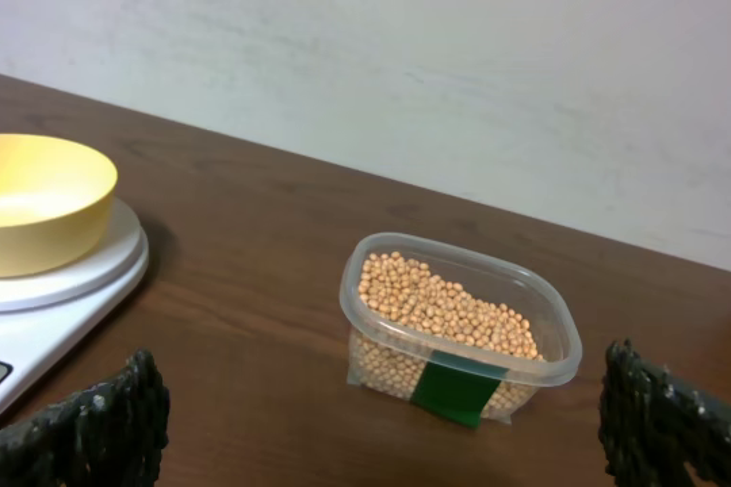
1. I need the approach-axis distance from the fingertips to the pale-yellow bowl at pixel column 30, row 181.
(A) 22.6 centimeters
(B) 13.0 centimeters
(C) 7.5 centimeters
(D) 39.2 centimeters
A
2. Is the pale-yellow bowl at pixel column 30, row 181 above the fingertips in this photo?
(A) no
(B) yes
B
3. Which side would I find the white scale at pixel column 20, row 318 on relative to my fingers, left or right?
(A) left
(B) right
A
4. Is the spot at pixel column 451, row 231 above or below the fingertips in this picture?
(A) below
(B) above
B
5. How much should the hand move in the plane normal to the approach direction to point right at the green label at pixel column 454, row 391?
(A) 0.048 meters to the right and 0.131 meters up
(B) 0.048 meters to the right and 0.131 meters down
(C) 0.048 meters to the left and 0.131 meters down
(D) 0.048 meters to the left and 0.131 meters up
B
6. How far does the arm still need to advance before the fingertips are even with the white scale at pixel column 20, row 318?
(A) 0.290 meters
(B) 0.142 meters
B
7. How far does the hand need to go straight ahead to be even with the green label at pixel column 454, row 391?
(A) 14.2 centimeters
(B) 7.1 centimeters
A
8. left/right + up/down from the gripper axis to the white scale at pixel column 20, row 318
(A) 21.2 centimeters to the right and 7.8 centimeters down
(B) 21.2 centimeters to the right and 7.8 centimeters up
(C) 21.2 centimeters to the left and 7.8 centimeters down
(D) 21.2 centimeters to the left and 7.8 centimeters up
C
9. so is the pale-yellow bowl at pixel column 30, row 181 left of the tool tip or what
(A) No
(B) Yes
B
